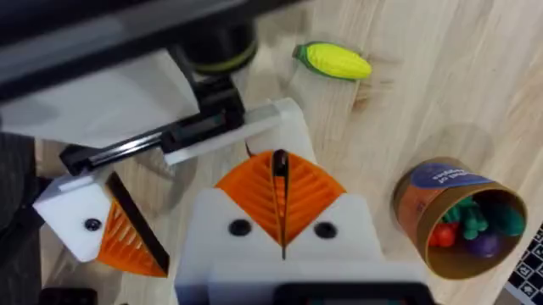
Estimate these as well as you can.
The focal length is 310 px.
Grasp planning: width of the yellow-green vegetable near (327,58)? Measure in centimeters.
3.4 centimeters.
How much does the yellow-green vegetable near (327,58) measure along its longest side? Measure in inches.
3.6 inches.
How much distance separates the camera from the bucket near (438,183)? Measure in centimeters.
39.2 centimeters.
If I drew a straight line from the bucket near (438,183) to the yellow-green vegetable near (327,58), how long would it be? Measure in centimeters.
21.3 centimeters.
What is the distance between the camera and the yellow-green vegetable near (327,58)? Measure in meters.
0.340 meters.
